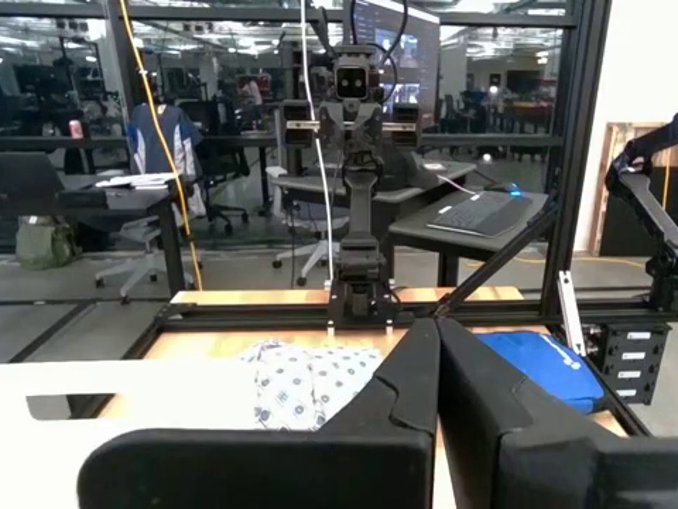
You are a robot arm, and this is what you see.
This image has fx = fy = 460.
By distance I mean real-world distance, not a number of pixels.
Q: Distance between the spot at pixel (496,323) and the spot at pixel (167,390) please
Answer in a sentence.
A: They're about 21.9 inches apart.
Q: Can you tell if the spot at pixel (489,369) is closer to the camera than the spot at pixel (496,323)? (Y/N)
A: Y
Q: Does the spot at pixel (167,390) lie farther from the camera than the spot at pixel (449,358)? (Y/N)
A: Y
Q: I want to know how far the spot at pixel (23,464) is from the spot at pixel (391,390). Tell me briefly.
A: Approximately 16.2 inches.
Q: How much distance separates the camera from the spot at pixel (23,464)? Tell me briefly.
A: 14.5 inches from the camera.
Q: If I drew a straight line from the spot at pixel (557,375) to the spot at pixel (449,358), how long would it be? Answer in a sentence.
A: I get 22.9 inches.
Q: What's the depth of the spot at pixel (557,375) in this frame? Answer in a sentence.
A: That's 22.8 inches.
